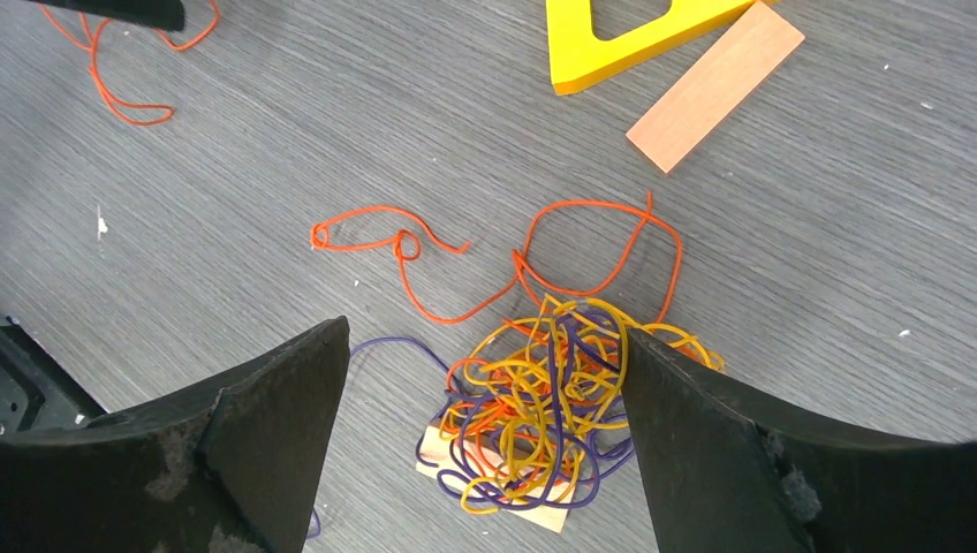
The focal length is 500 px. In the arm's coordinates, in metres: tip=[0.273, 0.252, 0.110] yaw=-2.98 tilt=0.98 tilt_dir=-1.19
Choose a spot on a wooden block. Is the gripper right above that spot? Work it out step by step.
Wooden block: pixel (762, 39)
Going straight down, the gripper lands at: (543, 325)
Error right in the image ≈ 0.094 m
Error up in the image ≈ 0.119 m
Image right, in the arm's axes = (cos(yaw), sin(yaw)) = (cos(-2.98), sin(-2.98)) = (-0.987, -0.161)
Image up, in the arm's axes = (-sin(yaw), cos(yaw)) = (0.161, -0.987)
Move = error right × image right + error up × image up = 0.094 × (-0.987, -0.161) + 0.119 × (0.161, -0.987) = (-0.074, -0.133) m
New position = tip + move = (0.273, 0.252) + (-0.074, -0.133) = (0.199, 0.119) m
Length of the move = √((-0.074)² + (-0.133)²) = 0.152 m
Lined up (within 0.02 m)? 0.152 ≥ 0.02, so no
